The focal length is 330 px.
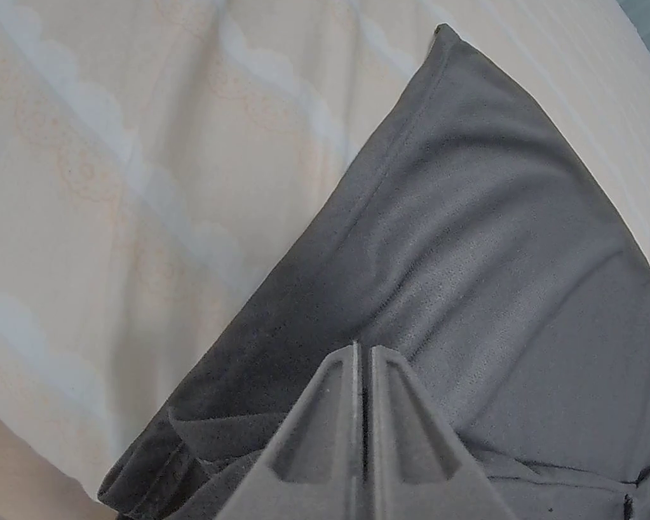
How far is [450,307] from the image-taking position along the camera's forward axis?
0.516ft

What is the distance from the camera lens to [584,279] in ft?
0.691

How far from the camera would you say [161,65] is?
4.62 inches

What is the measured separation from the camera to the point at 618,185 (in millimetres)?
283

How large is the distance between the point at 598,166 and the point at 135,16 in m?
0.408

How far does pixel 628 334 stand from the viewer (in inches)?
9.32

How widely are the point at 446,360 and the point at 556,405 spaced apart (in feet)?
0.363

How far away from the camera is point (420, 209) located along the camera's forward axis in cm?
15.6

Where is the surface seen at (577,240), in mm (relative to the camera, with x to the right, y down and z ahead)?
(192, -6, 211)

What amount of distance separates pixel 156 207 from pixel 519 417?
21.3 centimetres

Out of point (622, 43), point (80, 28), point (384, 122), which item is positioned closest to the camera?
point (80, 28)

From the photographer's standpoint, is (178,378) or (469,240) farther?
(469,240)

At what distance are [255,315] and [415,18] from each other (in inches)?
8.40

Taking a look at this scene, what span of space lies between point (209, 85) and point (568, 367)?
275 mm

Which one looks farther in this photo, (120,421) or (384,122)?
(384,122)

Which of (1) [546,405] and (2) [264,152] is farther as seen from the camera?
(1) [546,405]

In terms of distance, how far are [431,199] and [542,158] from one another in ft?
0.380

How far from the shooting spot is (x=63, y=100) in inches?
3.98

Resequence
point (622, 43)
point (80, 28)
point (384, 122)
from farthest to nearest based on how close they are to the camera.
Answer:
point (622, 43)
point (384, 122)
point (80, 28)

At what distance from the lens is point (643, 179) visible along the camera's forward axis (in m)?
0.328

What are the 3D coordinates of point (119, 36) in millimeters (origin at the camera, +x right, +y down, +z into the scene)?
(-93, -90, 109)

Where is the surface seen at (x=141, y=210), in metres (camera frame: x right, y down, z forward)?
(-0.065, -0.015, 0.109)

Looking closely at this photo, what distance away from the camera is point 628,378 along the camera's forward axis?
232 millimetres
